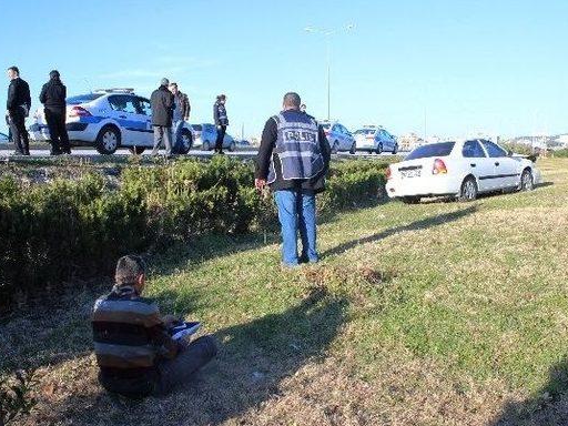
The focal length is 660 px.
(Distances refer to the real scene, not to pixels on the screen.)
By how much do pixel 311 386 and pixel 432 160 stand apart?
371 inches

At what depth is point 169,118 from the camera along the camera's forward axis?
44.5 ft

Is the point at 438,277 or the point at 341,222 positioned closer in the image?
the point at 438,277

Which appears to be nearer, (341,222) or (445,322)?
(445,322)

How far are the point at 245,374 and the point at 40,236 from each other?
2987 millimetres

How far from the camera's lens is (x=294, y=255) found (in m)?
6.83

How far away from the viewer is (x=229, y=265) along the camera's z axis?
24.2ft

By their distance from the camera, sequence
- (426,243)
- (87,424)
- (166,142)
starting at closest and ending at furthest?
(87,424), (426,243), (166,142)

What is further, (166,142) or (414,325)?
(166,142)

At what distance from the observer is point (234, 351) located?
513cm

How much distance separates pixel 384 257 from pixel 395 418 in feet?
10.3

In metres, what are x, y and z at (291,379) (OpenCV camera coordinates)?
(0.05, 1.18, 4.67)

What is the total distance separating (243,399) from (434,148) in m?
10.3

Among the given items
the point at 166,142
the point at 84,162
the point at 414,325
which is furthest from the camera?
the point at 166,142

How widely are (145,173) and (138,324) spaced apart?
517cm

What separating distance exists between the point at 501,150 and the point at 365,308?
10602 mm

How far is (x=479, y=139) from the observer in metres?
14.6

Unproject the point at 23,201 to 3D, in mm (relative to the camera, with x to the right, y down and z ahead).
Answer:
(-2588, -116, 6621)

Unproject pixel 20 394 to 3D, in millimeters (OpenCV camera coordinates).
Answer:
(-1395, 961, 3514)

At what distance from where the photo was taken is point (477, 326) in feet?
17.0

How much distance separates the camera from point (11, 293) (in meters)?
6.41

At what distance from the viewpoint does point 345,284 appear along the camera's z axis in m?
6.04

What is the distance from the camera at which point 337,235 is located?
9.38m
